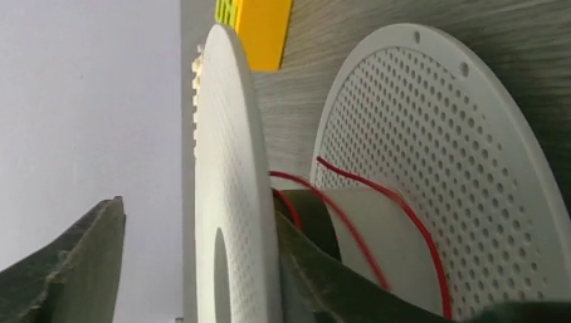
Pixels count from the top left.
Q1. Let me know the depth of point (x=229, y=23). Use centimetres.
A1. 34.4 centimetres.

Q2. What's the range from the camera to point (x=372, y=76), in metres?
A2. 0.211 metres.

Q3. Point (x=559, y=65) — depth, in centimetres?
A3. 14.7 centimetres.

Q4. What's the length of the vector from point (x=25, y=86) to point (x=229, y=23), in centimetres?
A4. 61.6 centimetres.

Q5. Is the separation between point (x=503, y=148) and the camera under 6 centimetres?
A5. No.

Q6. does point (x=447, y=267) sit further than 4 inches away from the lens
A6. Yes.

